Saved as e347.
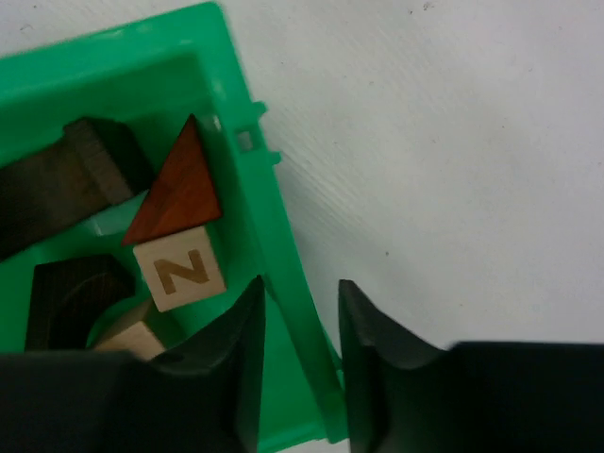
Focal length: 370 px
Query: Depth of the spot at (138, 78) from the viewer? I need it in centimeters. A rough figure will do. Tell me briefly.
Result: That's 11 cm.
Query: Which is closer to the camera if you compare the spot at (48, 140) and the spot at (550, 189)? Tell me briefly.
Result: The spot at (48, 140), I think.
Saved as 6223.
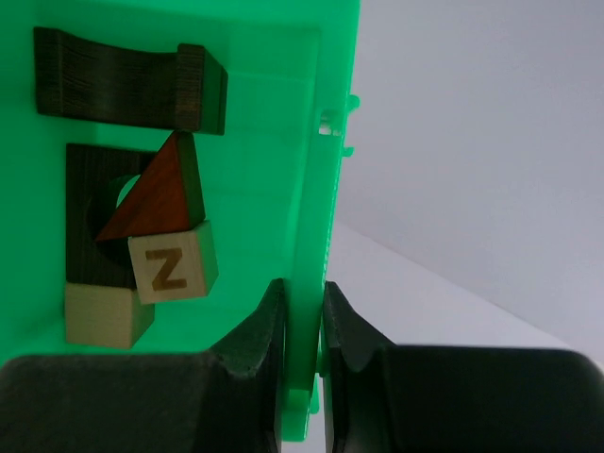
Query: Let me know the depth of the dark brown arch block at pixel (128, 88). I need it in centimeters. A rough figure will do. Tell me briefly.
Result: Maybe 16 cm.
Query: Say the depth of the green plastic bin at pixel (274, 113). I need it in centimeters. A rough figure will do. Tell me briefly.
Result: That's 20 cm.
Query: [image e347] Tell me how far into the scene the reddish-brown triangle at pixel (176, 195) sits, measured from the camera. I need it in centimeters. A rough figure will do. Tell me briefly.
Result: Roughly 14 cm.
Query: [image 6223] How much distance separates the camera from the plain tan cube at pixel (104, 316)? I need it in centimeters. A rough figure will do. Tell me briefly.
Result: Somewhere near 18 cm.
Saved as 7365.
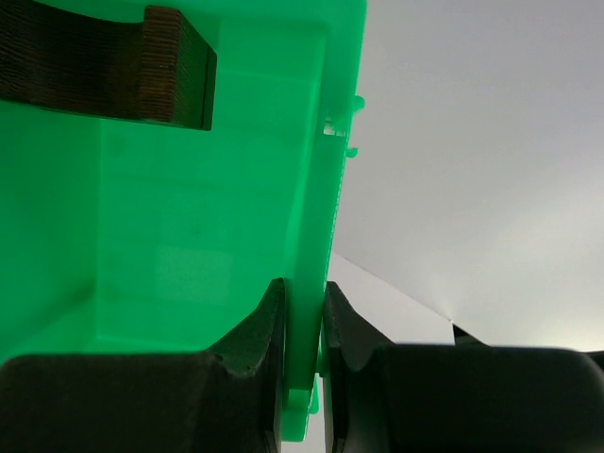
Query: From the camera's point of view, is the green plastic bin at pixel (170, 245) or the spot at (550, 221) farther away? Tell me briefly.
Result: I'd go with the spot at (550, 221).
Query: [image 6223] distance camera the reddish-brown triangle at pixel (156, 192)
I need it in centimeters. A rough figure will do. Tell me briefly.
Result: It's 17 cm away.
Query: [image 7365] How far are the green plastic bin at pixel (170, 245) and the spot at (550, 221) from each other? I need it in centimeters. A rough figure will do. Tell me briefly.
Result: Approximately 62 cm.
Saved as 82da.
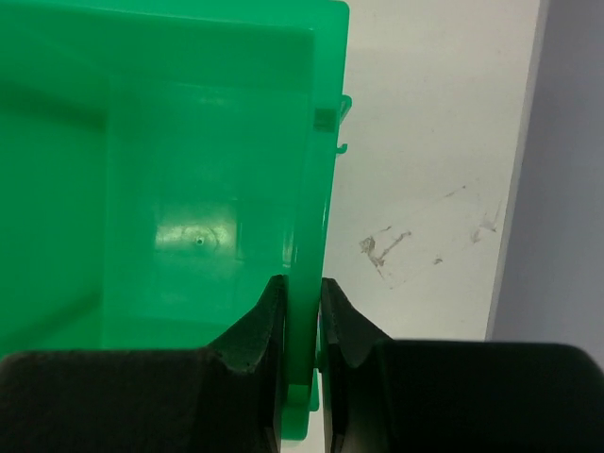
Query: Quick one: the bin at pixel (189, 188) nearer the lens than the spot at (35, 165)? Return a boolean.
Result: false
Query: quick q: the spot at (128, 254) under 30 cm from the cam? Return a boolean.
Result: true
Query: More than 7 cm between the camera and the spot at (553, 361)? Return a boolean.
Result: false
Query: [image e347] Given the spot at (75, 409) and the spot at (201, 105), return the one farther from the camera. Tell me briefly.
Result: The spot at (201, 105), by depth.
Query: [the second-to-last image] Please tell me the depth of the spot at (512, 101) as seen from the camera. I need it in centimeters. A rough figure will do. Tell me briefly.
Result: Estimated at 48 cm.
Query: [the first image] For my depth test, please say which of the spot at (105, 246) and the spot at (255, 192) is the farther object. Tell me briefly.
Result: the spot at (105, 246)
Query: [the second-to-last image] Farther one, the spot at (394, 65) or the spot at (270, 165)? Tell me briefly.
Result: The farther one is the spot at (394, 65).
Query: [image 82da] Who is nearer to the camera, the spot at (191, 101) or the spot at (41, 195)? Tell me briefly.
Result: Looks like the spot at (41, 195).
